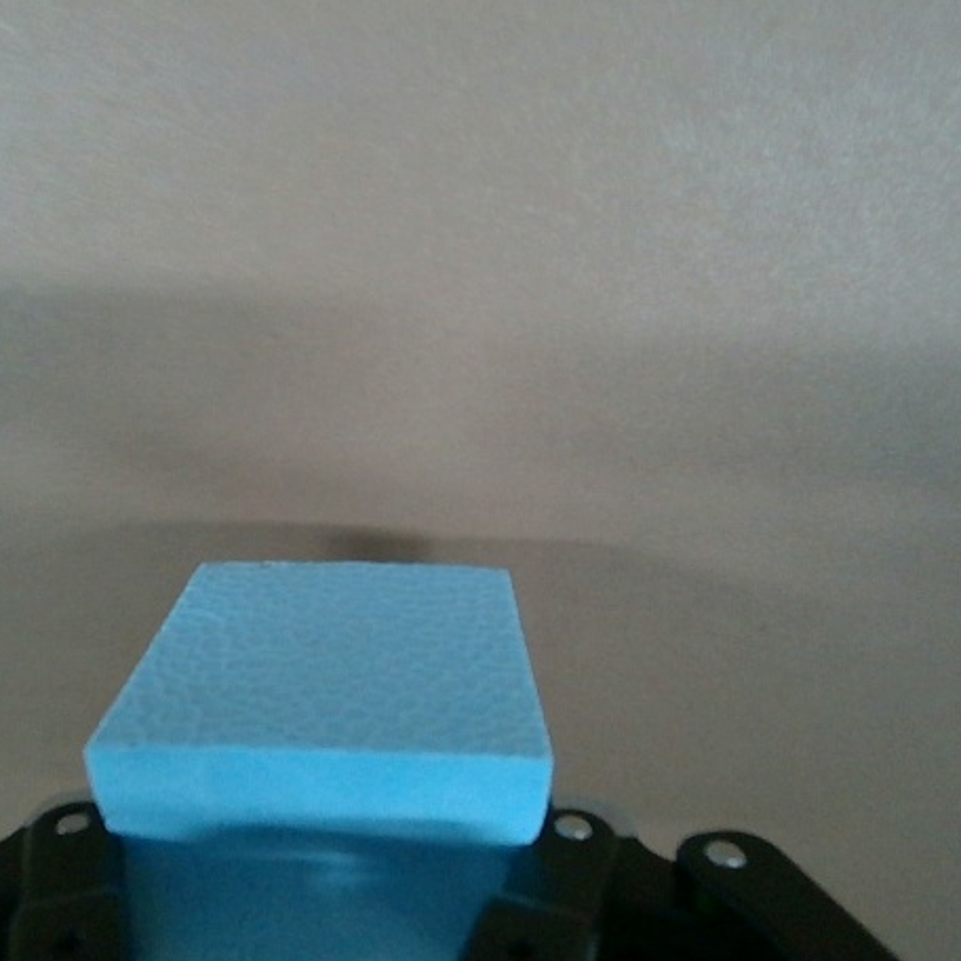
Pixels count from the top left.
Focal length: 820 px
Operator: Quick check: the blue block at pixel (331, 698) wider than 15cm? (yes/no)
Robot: no
